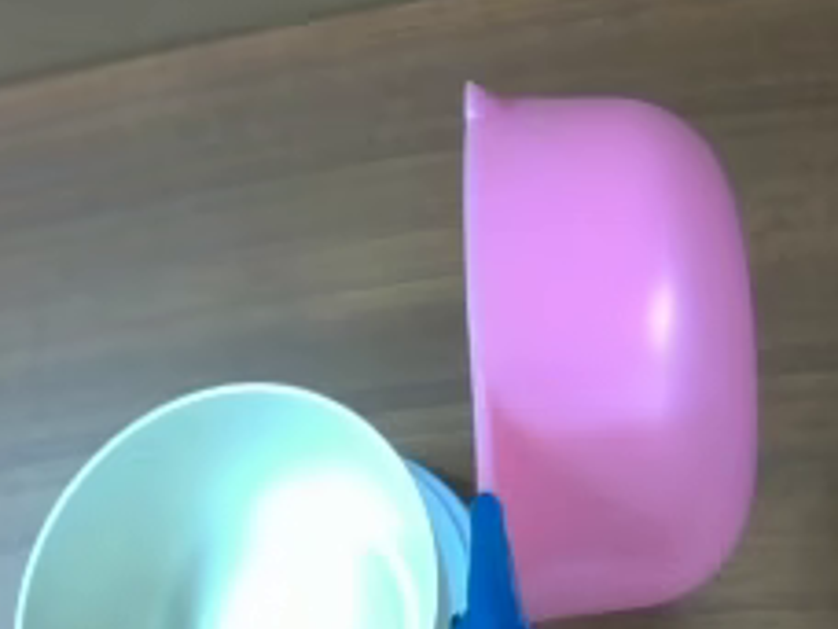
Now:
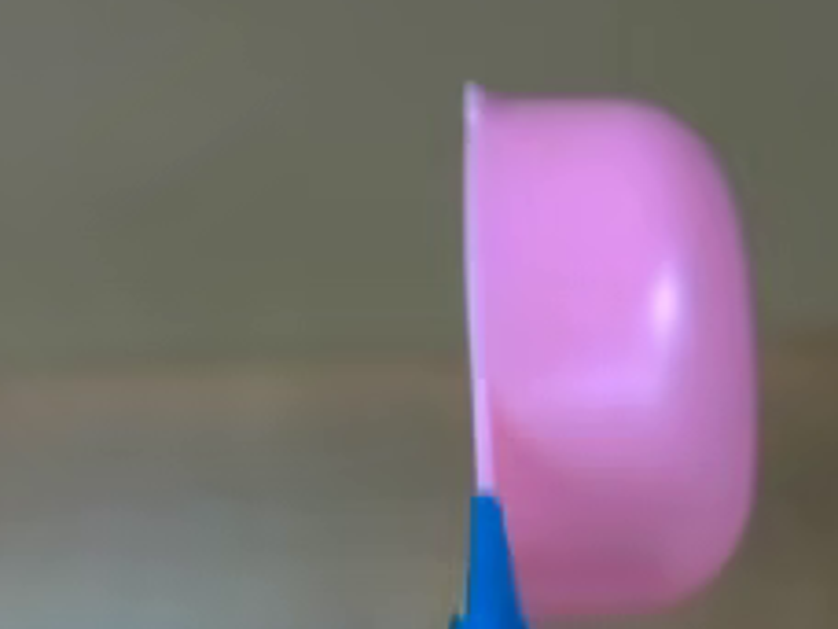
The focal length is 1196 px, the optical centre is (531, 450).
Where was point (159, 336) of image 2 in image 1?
[21, 36]
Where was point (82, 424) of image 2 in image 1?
out of view
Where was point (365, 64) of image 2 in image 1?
out of view
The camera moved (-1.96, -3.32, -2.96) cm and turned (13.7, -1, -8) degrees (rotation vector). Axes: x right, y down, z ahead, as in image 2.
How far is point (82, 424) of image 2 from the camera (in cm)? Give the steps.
In image 1: out of view, so can't triangulate
Depth by eye ≈ 73.8 cm
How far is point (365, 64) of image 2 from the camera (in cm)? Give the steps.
In image 1: out of view, so can't triangulate
Depth by eye ≈ 52.9 cm
